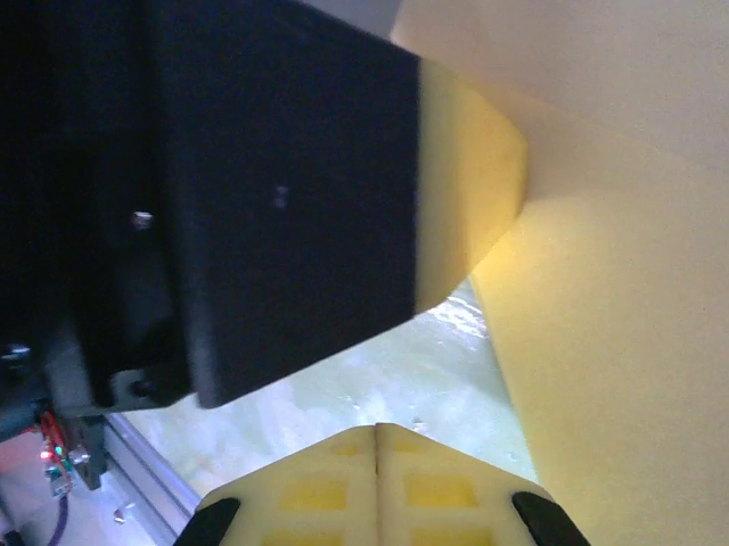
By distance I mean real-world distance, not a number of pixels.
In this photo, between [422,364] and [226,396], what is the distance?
0.06 m

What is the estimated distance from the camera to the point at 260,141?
53mm

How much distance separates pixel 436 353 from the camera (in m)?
0.11

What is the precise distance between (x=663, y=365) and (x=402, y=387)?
0.06m

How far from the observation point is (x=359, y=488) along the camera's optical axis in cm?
6.7

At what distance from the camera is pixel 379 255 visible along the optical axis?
6.1cm

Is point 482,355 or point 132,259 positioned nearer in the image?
point 132,259

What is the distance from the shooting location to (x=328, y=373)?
14.0cm

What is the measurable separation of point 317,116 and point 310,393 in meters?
0.11

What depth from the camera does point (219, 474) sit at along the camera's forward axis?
203 mm

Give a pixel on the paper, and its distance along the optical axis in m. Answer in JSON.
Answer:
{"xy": [615, 341], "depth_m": 0.086}

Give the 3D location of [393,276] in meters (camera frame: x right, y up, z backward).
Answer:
(0.004, 0.000, -0.063)

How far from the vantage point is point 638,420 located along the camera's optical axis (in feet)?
0.28

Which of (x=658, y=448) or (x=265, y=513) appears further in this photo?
(x=658, y=448)

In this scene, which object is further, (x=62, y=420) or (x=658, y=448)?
(x=62, y=420)

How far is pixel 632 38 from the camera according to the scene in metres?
0.07

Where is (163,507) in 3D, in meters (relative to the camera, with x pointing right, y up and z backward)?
(-0.121, -0.139, -0.260)
